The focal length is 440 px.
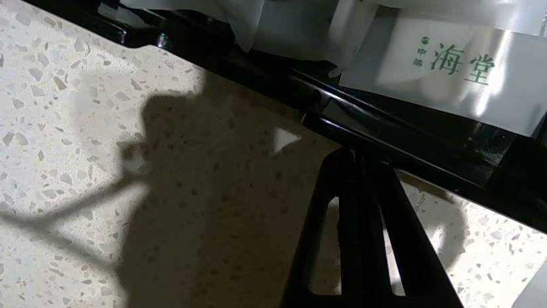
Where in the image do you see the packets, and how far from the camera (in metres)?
(397, 37), 0.131 metres

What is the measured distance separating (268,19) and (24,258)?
0.472 ft

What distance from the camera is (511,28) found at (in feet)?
0.41

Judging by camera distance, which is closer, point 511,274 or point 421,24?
point 421,24

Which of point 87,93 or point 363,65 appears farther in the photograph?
point 87,93

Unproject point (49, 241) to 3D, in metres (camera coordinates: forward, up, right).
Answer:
(0.187, -0.036, -0.092)

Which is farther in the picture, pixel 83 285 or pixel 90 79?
pixel 83 285

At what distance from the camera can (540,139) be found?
134 mm

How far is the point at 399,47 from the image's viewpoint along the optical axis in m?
0.13

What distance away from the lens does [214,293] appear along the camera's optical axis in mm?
190

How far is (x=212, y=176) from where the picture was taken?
0.17m

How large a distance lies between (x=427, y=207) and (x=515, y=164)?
0.139ft

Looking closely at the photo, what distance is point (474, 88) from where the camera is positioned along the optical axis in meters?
0.13

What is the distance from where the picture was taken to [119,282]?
0.19 metres

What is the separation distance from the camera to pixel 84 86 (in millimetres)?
167

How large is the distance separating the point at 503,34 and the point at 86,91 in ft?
0.47

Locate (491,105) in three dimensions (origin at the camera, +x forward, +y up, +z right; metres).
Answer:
(0.133, 0.016, 0.069)

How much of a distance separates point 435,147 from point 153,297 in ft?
0.44
